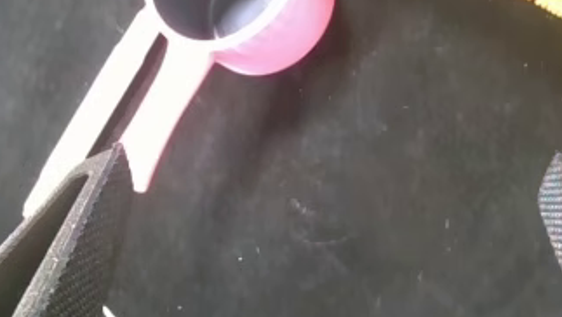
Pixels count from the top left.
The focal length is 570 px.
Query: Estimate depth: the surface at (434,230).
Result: 26.0 cm
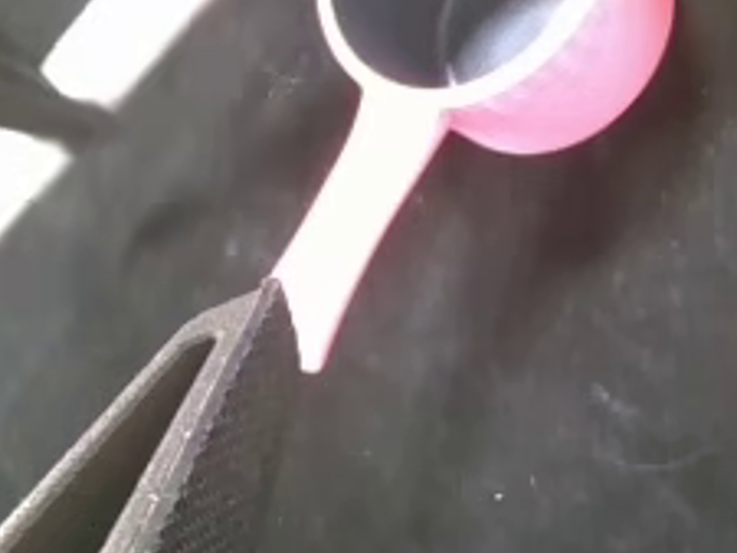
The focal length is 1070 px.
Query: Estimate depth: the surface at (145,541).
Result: 9.9 cm
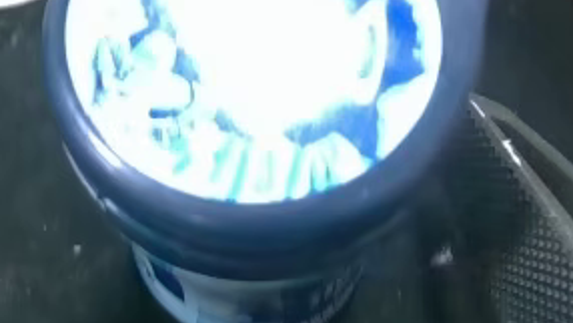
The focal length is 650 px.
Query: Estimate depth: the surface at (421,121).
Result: 6.5 cm
